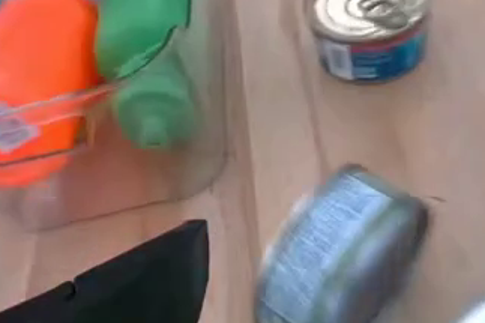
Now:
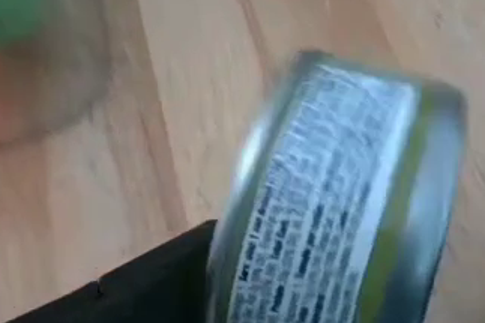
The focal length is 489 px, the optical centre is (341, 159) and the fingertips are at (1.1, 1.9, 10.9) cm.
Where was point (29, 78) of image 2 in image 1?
[179, 164]
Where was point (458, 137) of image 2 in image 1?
[402, 219]
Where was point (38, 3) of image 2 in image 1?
[192, 120]
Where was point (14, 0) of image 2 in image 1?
[181, 119]
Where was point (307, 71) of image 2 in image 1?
[340, 178]
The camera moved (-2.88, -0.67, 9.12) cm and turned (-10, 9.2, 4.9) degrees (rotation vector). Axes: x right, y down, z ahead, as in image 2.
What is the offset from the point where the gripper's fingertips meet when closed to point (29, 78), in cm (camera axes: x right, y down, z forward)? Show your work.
Same point in image 1: (179, 164)
Lens distortion: small
Corrected for the turn = (179, 164) rotated by (10, -9.2, -4.9) degrees = (81, 94)
Parallax in x = 81 − 29 = 52 px
Pixels from centre = 81 − 341 = -260 px
Depth = (focal length × move right − pixels from centre × move ahead) / parallax = (489 × (-2.88) − (-260) × 9.12) / 52 = (-1408.32 − (-2371.2)) / 52 = 962.88 / 52 = 18.5 cm
Right of the camera ≈ -12.0 cm
Down from the camera ≈ -3.1 cm
Offset = (right, down, depth) − fingertips = (-12.0, -3.1, 18.5) − (1.1, 1.9, 10.9) = (-13.1, -5.0, 7.6) cm
Would the fingertips close on that exact spot? no
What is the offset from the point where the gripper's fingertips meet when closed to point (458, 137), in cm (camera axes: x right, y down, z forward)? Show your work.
Same point in image 1: (402, 219)
Lens distortion: small
Corrected for the turn = (402, 219) rotated by (10, -9.2, -4.9) degrees = (324, 131)
Parallax in x = 324 − 458 = -134 px
Pixels from centre = 324 − 341 = -17 px
Depth = (focal length × move right − pixels from centre × move ahead) / parallax = (489 × (-2.88) − (-17) × 9.12) / (-134) = (-1408.32 − (-155.04)) / (-134) = -1253.28 / (-134) = 9.4 cm
Right of the camera = (x − centre x) × depth / focal length = (458 − 341) × 9.4 / 489 = 2.2 cm
Down from the camera = (y − centre y) × depth / focal length = (137 − 159) × 9.4 / 489 = -0.4 cm
Offset = (right, down, depth) − fingertips = (2.2, -0.4, 9.4) − (1.1, 1.9, 10.9) = (1.1, -2.3, -1.5) cm
Would the fingertips close on that exact spot? no
